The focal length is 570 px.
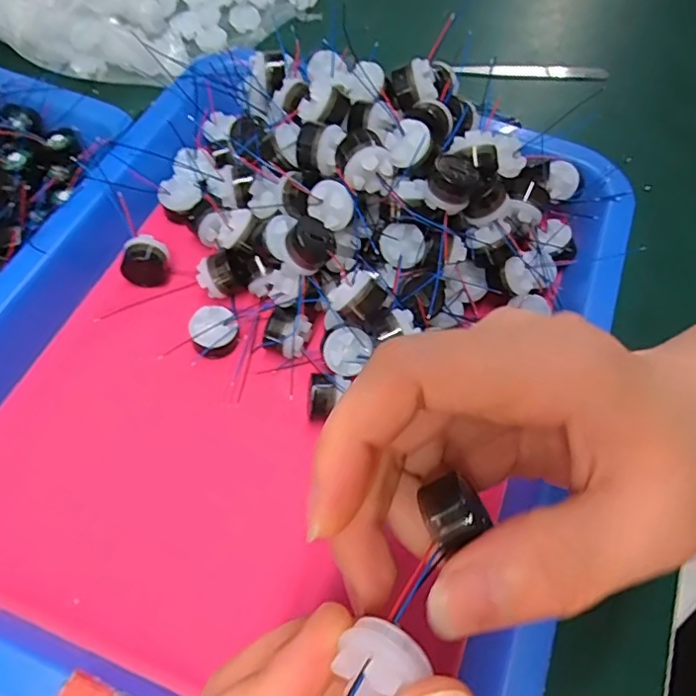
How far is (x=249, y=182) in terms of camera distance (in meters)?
0.278

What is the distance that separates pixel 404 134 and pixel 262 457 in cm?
15.5

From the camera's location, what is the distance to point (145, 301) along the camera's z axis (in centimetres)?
28.3

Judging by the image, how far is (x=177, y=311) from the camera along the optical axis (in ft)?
0.918

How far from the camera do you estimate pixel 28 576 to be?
0.708 feet

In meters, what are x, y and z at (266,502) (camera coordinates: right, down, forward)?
(-0.035, 0.066, 0.243)

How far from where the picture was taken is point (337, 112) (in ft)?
0.866

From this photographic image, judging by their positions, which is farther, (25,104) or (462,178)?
(25,104)

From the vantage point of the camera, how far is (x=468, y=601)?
4.57 inches

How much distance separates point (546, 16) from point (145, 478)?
431mm

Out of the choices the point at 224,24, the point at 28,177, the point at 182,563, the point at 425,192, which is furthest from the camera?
the point at 224,24

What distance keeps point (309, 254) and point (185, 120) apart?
0.441 feet

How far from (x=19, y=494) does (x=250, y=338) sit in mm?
117

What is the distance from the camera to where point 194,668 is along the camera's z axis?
0.202 m

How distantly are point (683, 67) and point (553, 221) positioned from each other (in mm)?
206

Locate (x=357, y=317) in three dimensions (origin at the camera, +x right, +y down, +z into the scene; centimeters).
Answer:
(0.4, -1.3, 24.2)

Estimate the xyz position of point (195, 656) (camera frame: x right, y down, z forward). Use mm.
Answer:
(-55, 111, 206)

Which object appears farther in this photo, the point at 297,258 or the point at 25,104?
the point at 25,104

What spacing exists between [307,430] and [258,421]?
0.023 meters

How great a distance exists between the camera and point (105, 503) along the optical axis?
23.9cm

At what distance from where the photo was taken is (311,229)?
251 mm

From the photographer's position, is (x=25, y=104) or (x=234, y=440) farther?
(x=25, y=104)

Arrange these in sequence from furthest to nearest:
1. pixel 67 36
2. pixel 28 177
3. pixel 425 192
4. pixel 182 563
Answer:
pixel 67 36 > pixel 28 177 > pixel 425 192 > pixel 182 563
